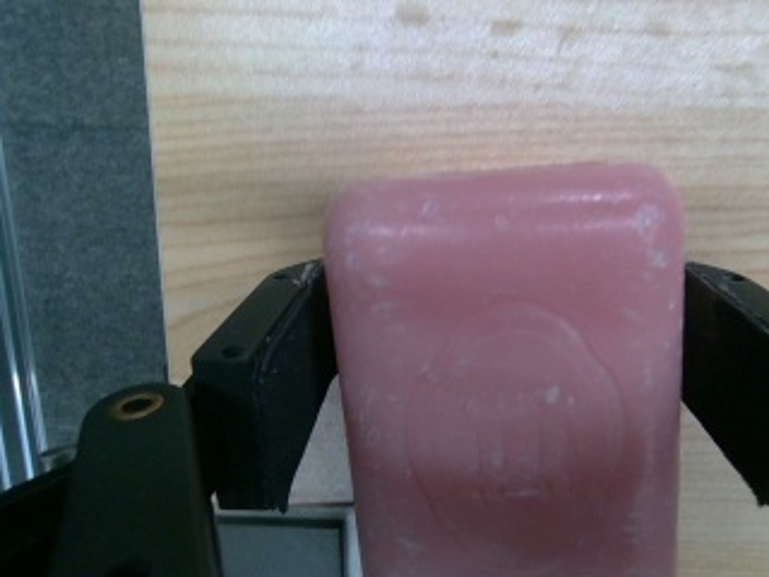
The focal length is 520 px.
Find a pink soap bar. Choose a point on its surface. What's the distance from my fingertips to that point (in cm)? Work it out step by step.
Where the fingertips would meet: at (493, 298), depth ≈ 11.2 cm
Pink soap bar: at (505, 272), depth ≈ 6.6 cm
Forward = object depth − fingertip depth = 6.6 − 11.2 = -4.6 cm
Right of the fingertips ≈ -0.3 cm
Down from the fingertips ≈ -0.4 cm
Distance = √(forward² + right² + down²) = √((-4.6)² + (-0.3)² + (-0.4)²) = 4.6 cm
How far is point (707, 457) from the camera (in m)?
0.109
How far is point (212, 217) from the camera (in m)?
0.102
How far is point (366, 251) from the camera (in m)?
0.066
